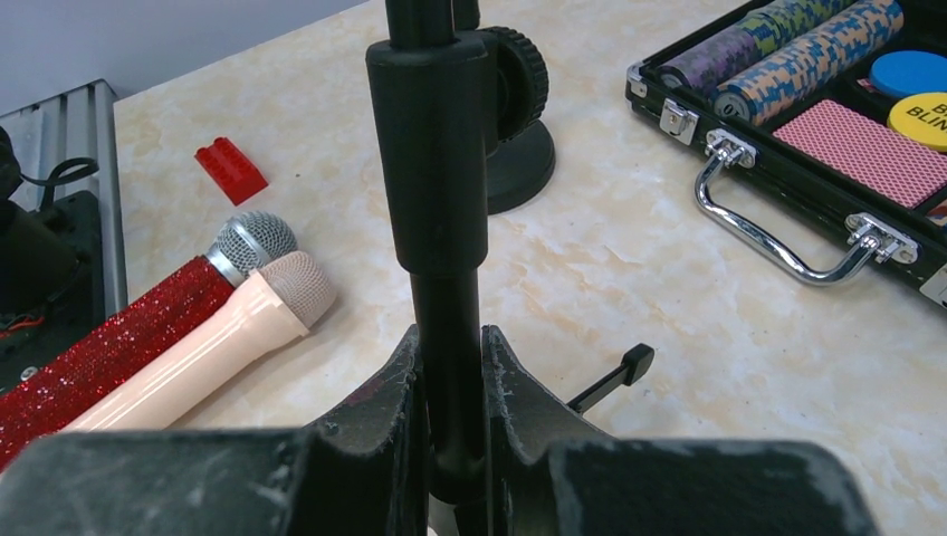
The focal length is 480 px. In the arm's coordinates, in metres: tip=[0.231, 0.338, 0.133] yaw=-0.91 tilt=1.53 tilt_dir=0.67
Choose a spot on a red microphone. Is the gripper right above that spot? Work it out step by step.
Red microphone: at (143, 329)
Going straight down, the gripper lands at: (460, 338)
Gap right in the picture ~ -0.202 m
Gap up in the picture ~ 0.068 m
Picture right, in the arm's axes = (cos(yaw), sin(yaw)) = (cos(-0.91), sin(-0.91)) = (0.614, -0.790)
Picture up, in the arm's axes = (-sin(yaw), cos(yaw)) = (0.790, 0.614)
Move = gap right * picture right + gap up * picture up = -0.202 * (0.614, -0.790) + 0.068 * (0.790, 0.614) = (-0.070, 0.201) m
Goal = tip + move = (0.231, 0.338) + (-0.070, 0.201) = (0.161, 0.539) m
Distance to move = sqrt((-0.070)**2 + 0.201**2) = 0.213 m
Lined up (within 0.02 m)? 0.213 >= 0.02, so no
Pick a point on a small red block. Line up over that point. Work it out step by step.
Small red block: at (228, 166)
Going straight down, the gripper lands at: (460, 338)
Gap right in the picture ~ -0.210 m
Gap up in the picture ~ 0.230 m
Picture right, in the arm's axes = (cos(yaw), sin(yaw)) = (cos(-0.91), sin(-0.91)) = (0.614, -0.790)
Picture up, in the arm's axes = (-sin(yaw), cos(yaw)) = (0.790, 0.614)
Move = gap right * picture right + gap up * picture up = -0.210 * (0.614, -0.790) + 0.230 * (0.790, 0.614) = (0.053, 0.307) m
Goal = tip + move = (0.231, 0.338) + (0.053, 0.307) = (0.284, 0.645) m
Distance to move = sqrt(0.053**2 + 0.307**2) = 0.312 m
Lined up before moving (within 0.02 m)? 0.312 >= 0.02, so no
